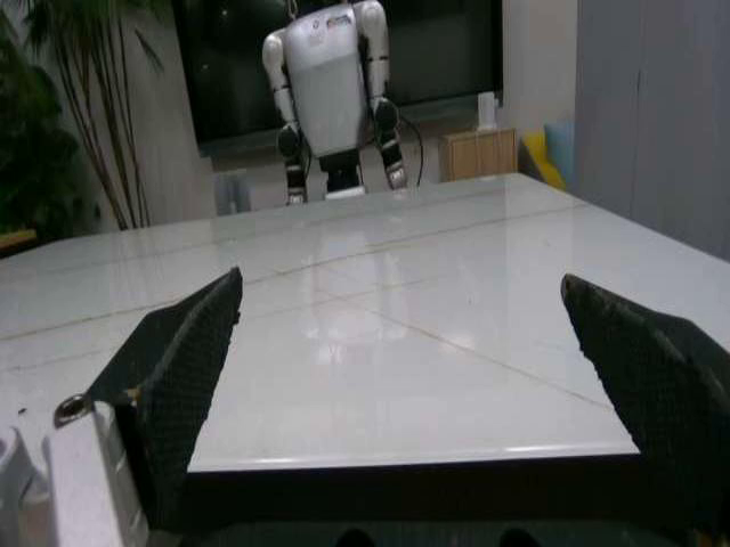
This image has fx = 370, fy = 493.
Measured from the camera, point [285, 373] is 0.26 metres away.
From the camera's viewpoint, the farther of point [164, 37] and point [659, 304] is point [164, 37].
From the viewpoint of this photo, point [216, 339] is 0.10 metres away.
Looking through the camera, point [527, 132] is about 2.19 metres away.
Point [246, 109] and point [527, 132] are 1.71 metres apart.
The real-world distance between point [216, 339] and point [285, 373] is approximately 0.17 metres.
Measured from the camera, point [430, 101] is 2.15 metres away.
